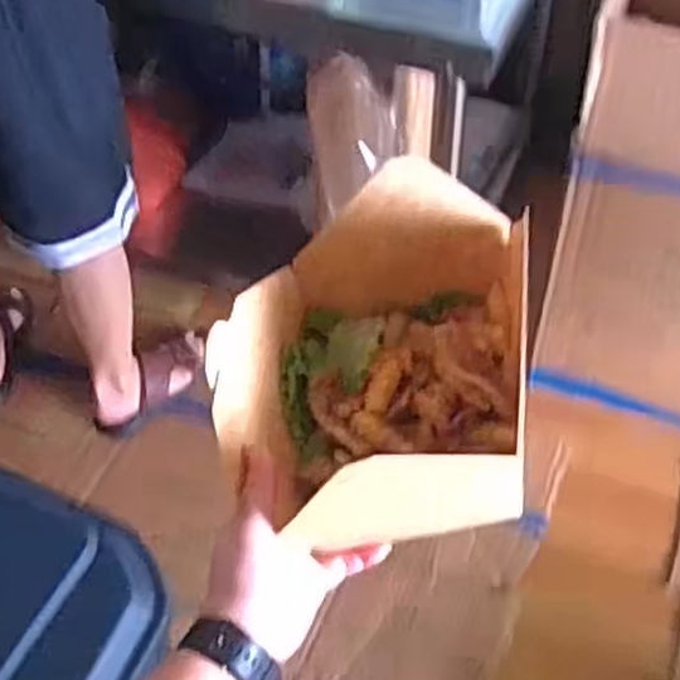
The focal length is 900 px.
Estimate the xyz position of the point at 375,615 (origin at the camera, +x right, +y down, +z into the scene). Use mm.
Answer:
(59, 455, 1422)

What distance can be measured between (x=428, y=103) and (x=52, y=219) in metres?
0.547

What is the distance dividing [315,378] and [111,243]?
2.886 ft

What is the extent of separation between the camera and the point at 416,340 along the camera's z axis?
0.580m

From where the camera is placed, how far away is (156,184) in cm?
177.9

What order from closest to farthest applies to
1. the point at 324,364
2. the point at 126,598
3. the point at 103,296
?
the point at 324,364, the point at 126,598, the point at 103,296

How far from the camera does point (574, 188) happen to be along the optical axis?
140.6cm

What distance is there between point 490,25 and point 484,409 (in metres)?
0.786

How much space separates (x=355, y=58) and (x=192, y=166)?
0.579 m

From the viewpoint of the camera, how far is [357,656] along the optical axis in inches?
54.54

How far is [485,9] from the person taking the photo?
1214 mm

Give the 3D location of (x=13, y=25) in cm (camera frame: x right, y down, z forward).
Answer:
(-36.6, -34.2, 109.5)

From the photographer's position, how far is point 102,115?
4.088ft

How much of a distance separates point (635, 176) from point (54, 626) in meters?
1.027

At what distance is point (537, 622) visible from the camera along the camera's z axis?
1440 mm

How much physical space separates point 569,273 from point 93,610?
3.279 feet

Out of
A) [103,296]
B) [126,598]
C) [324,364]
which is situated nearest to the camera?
[324,364]

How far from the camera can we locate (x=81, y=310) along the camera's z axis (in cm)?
148.6

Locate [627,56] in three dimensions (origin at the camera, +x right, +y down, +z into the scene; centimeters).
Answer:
(38.6, -36.7, 127.4)

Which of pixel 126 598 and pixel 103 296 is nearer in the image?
pixel 126 598

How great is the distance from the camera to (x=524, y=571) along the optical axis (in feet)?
4.932
